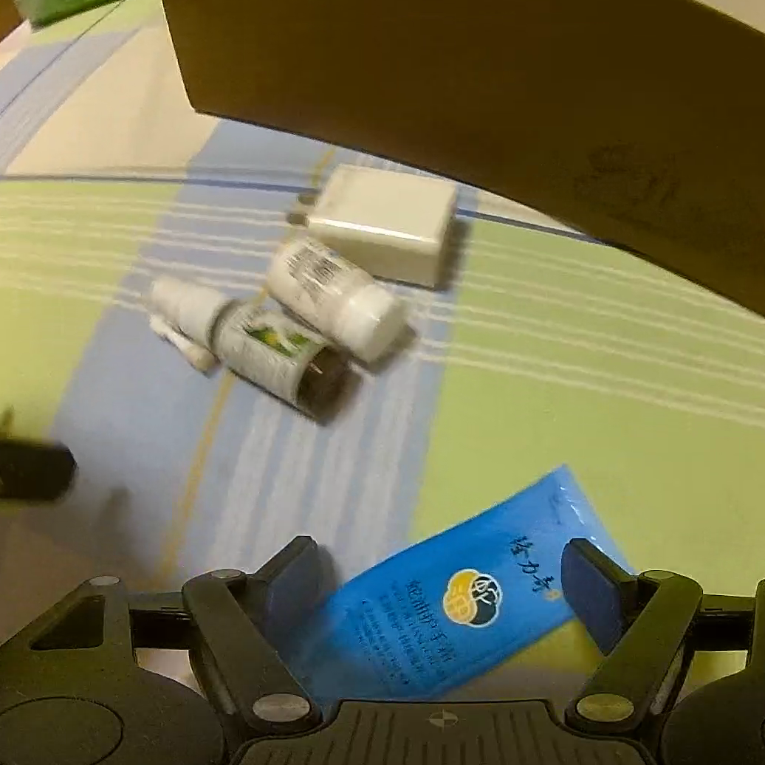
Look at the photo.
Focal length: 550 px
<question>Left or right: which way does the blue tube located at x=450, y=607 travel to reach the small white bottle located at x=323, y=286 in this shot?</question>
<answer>left</answer>
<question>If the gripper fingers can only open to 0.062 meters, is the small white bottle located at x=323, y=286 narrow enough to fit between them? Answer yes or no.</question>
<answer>Yes.</answer>
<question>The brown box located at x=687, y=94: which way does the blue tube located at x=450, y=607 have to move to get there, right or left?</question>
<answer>right</answer>
